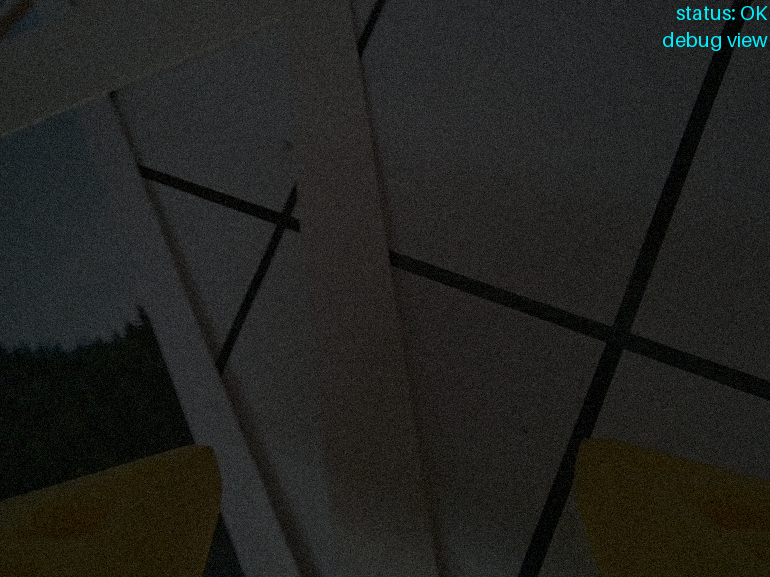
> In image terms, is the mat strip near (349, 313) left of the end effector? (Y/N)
Y
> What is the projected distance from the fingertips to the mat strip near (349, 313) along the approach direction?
Still 1.9in.
